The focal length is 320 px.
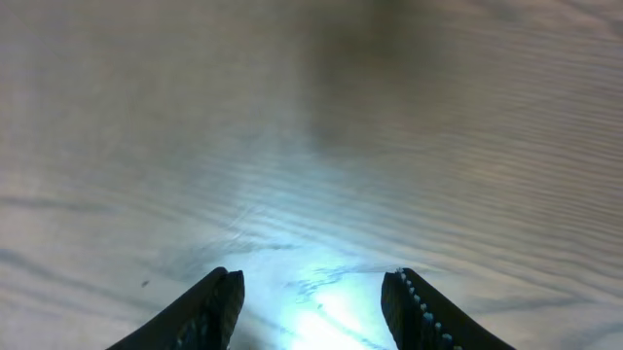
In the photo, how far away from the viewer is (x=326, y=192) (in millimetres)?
229

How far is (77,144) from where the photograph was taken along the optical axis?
231 millimetres

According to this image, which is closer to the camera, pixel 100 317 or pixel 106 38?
pixel 106 38

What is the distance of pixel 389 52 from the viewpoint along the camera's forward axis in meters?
0.215

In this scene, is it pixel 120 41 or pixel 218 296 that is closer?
pixel 218 296

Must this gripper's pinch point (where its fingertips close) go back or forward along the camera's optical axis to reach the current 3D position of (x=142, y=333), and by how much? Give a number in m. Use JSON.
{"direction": "back", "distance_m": 0.037}

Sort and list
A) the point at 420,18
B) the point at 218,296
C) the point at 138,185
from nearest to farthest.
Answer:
the point at 218,296, the point at 420,18, the point at 138,185

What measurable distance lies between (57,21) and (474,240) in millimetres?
336

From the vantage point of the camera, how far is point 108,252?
241 mm

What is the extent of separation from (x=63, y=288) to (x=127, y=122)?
0.143 m

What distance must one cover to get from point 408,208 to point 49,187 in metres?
0.268

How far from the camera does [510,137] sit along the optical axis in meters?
0.220

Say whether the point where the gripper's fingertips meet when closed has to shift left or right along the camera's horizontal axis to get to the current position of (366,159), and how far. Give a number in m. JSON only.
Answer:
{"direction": "right", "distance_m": 0.038}

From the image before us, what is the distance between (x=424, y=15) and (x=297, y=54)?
0.090 m

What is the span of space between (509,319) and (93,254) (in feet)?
1.055

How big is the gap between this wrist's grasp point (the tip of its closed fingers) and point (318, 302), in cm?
15.8

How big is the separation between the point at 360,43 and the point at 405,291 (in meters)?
0.177

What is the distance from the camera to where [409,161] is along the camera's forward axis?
224 millimetres

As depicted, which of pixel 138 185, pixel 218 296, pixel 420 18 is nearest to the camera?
pixel 218 296

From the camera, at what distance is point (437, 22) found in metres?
0.212

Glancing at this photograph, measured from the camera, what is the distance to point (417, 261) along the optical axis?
0.766 feet

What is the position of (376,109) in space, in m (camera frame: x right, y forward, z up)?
(0.043, 0.220, 0.046)

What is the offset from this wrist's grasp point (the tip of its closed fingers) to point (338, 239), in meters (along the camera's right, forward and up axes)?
(0.019, 0.138, -0.013)

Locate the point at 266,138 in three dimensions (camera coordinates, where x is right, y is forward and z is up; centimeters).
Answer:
(-3.4, 22.5, 2.6)

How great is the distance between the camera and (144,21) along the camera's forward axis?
0.714 ft

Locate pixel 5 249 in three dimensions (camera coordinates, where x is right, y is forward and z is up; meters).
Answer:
(-0.240, 0.244, -0.057)

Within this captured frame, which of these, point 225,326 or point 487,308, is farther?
point 487,308
